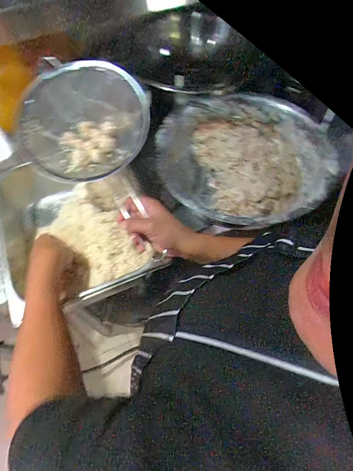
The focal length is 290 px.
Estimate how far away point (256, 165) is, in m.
0.56
